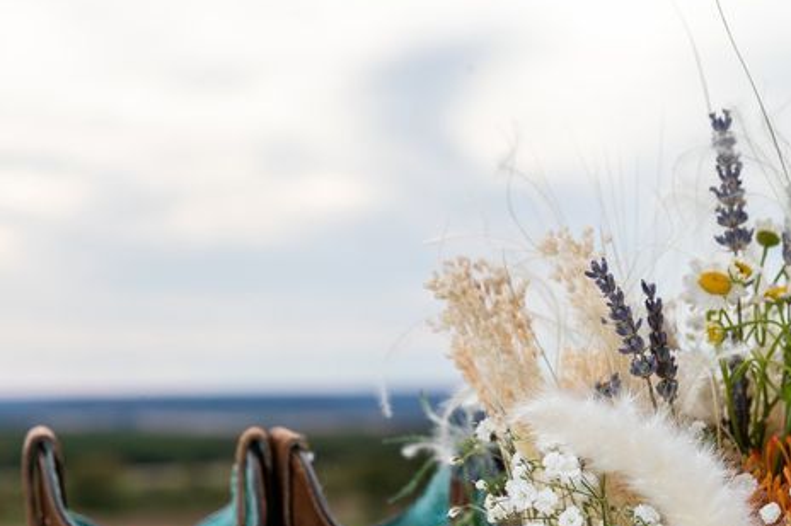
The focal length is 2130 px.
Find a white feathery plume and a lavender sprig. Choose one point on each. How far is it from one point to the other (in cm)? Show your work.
White feathery plume: at (679, 501), depth ≈ 69.9 cm
Lavender sprig: at (728, 186), depth ≈ 75.9 cm
Difference in the image plane ≈ 11.1 cm
Depth difference = 75.9 - 69.9 = 6.0 cm
Distance = √(difference in the image plane² + depth difference²) = √(11.1² + 6.0²) = 12.6 cm
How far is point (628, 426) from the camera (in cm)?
70.2
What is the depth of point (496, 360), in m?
0.777
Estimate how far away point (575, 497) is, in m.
0.746
